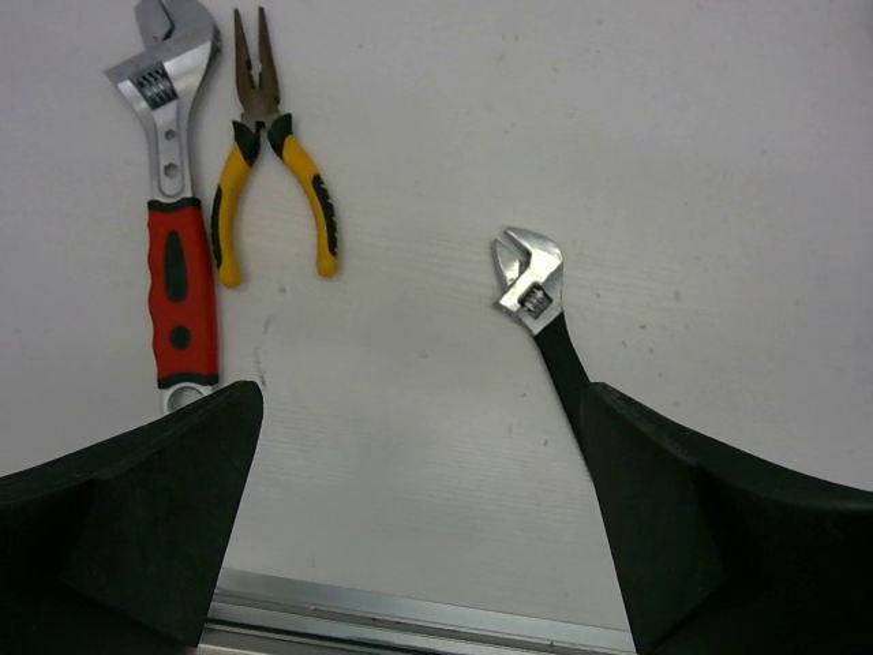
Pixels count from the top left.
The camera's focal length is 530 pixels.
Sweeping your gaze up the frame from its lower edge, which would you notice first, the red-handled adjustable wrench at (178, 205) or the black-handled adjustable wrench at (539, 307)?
the black-handled adjustable wrench
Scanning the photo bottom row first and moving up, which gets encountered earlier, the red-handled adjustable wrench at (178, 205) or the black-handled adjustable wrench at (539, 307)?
the black-handled adjustable wrench
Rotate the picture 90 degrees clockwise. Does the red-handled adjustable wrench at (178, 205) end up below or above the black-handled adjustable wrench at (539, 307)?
above
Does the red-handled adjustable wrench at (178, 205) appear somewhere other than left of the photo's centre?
no
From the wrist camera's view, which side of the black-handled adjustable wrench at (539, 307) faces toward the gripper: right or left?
left
